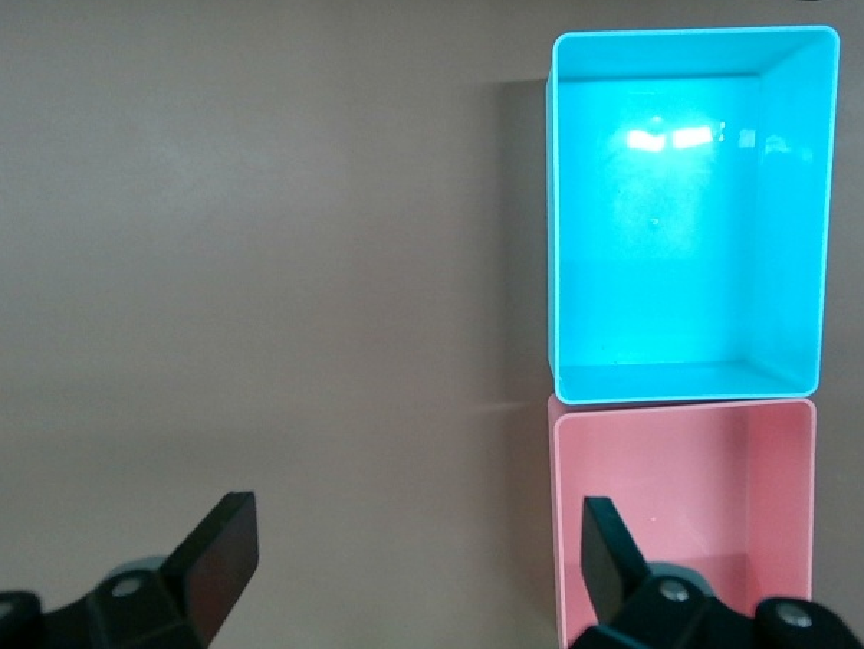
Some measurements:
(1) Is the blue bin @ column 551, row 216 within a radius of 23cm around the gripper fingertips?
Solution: No
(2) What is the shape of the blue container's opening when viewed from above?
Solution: The opening is rectangular with rounded corners.
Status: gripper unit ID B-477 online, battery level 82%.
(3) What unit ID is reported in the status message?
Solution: The reported unit ID is B-477.
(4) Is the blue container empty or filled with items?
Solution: The blue container appears to be empty.
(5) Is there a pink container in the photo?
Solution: Yes, there is.
